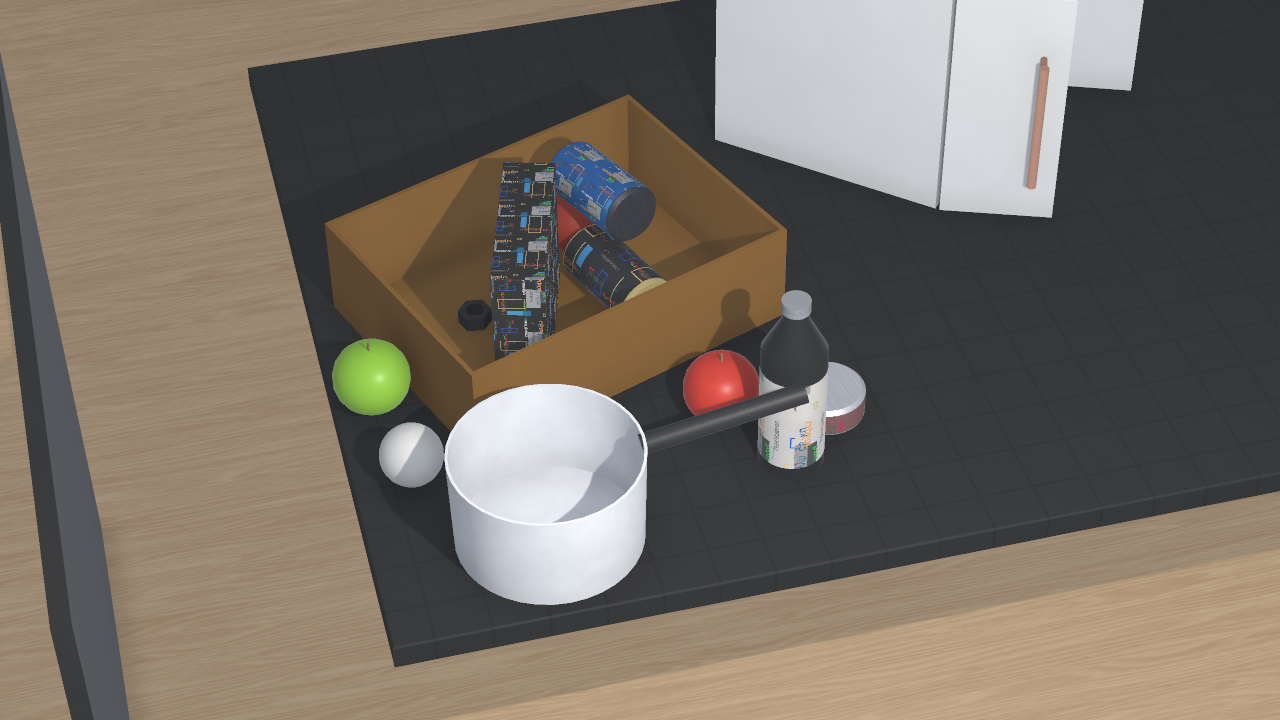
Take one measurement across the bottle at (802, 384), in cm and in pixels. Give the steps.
Real size ≈ 6.8 cm
Edge pixels: (759, 383), (827, 385)
Size in pixels = √((827 − 759)² + (385 − 383)²) = 68 px
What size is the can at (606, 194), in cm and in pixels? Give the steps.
Real size ≈ 13.2 cm
Edge pixels: (555, 155), (647, 226)
Size in pixels = √((647 − 555)² + (226 − 155)²) = 116 px
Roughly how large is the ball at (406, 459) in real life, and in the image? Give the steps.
Real size ≈ 6.5 cm
Edge pixels: (388, 477), (434, 432)
Size in pixels = √((434 − 388)² + (477 − 432)²) = 64 px
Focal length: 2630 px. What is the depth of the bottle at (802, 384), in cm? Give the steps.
Depth = focal length × real size ÷ size in pixels = 2630 × 6.8 ÷ 68 = 263.0 cm
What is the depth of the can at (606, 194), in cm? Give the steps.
Depth = focal length × real size ÷ size in pixels = 2630 × 13.2 ÷ 116 = 299.3 cm
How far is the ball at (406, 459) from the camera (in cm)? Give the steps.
Depth = focal length × real size ÷ size in pixels = 2630 × 6.5 ÷ 64 = 267.1 cm
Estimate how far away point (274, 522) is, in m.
3.728
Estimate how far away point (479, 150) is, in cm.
313.7
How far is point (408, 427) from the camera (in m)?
2.689
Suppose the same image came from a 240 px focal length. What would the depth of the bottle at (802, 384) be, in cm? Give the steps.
Depth = focal length × real size ÷ size in pixels = 240 × 6.8 ÷ 68 = 24.0 cm
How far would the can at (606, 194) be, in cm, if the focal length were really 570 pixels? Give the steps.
Depth = focal length × real size ÷ size in pixels = 570 × 13.2 ÷ 116 = 64.9 cm
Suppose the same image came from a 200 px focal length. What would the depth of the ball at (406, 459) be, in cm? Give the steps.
Depth = focal length × real size ÷ size in pixels = 200 × 6.5 ÷ 64 = 20.3 cm
